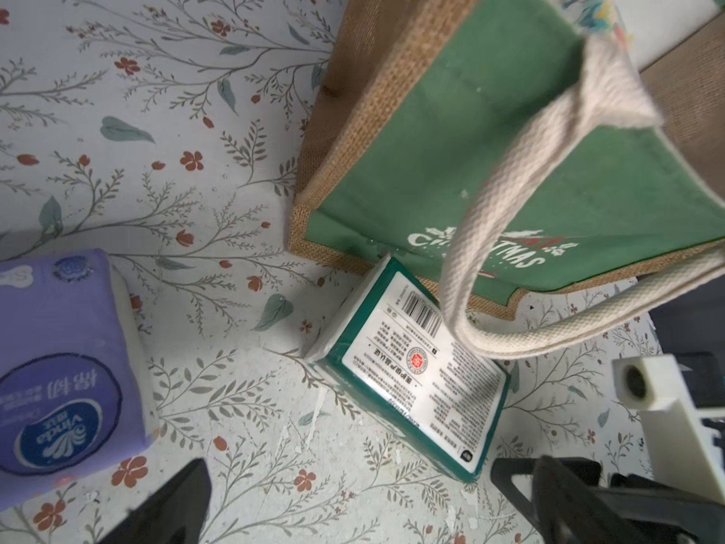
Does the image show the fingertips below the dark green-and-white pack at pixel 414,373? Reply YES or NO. YES
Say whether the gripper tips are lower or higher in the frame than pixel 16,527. higher
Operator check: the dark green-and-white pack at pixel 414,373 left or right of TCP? right
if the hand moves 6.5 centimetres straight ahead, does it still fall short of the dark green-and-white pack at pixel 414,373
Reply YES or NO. YES
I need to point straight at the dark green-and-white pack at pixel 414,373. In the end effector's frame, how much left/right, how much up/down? 3.0 centimetres to the right, then 6.0 centimetres down
